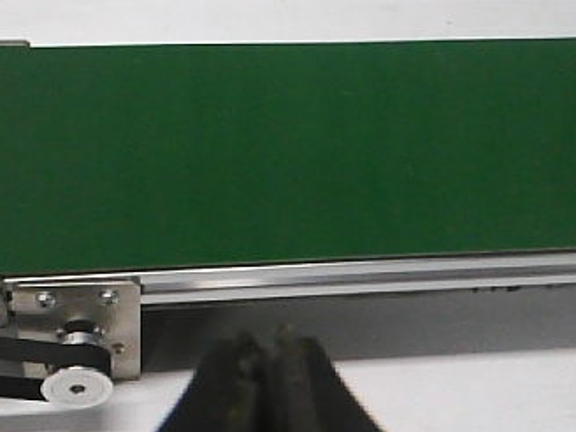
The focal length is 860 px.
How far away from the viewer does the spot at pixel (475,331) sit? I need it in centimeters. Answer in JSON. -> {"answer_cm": 42.9}
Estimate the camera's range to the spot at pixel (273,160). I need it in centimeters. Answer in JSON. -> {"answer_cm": 39.4}
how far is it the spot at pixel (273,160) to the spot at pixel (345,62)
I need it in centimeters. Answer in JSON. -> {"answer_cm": 8.8}
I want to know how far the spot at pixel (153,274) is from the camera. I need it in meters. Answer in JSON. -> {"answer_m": 0.344}
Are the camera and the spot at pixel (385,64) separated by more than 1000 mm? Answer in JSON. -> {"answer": false}
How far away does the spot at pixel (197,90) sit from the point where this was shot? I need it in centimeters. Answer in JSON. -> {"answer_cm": 42.5}
